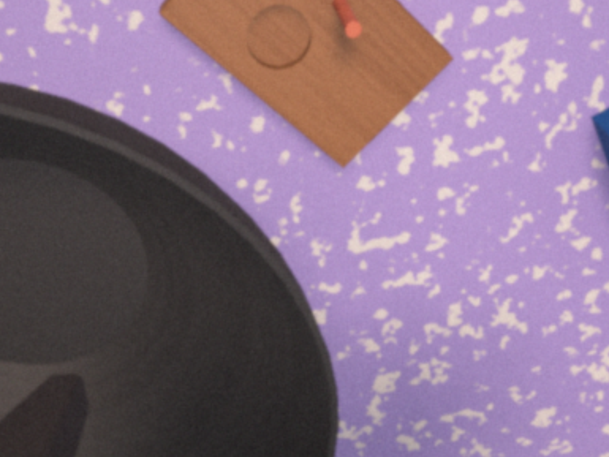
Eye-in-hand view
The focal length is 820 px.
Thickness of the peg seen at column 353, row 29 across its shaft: 0.5 centimeters
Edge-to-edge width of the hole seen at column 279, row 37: 2.3 centimeters
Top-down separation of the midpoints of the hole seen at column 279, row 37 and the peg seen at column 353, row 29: 2.4 centimeters
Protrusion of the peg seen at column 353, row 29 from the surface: 3.1 centimeters
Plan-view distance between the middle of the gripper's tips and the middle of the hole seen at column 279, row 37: 0.2 centimeters
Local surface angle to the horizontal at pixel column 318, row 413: 79 degrees
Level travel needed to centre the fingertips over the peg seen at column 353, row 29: 2.4 centimeters
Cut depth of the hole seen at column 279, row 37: 0.4 centimeters
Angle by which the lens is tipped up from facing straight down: 31 degrees
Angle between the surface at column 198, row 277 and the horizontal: 47 degrees
